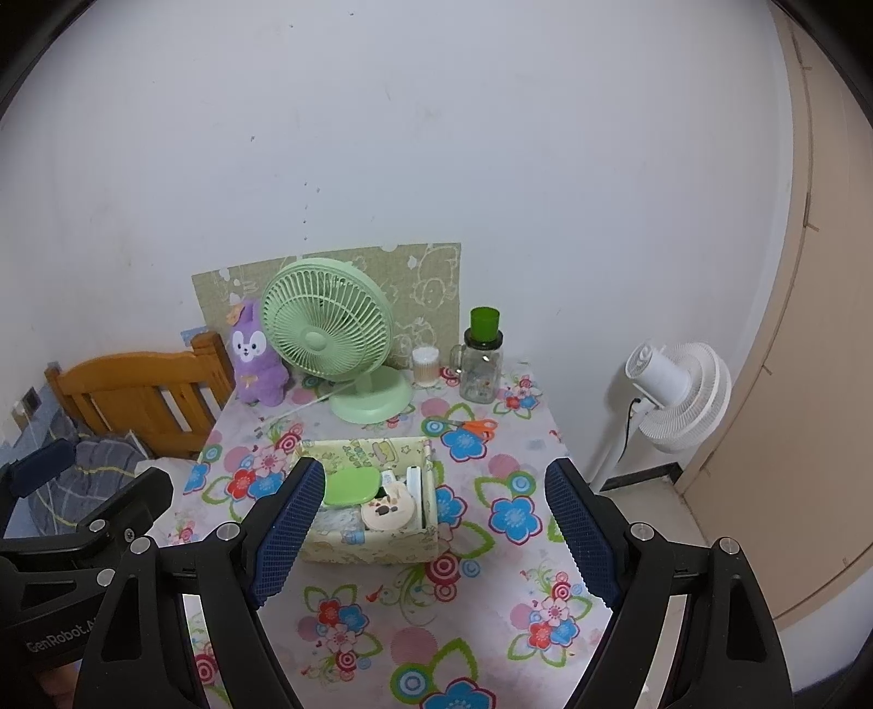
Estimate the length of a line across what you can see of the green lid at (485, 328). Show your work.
True size ≈ 6.3 cm
Opposite edges: (485, 306), (485, 342)
Apparent size = 342 - 306 = 36 px
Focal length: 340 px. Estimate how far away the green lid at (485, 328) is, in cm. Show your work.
Distance from the camera = focal length × true size / apparent size = 340 × 6.3 / 36 = 59.5 cm
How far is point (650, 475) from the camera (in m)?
1.25
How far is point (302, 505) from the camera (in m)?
0.09
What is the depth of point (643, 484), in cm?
125.7
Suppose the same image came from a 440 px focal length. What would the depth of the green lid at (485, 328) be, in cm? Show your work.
Distance from the camera = focal length × true size / apparent size = 440 × 6.3 / 36 = 77.0 cm
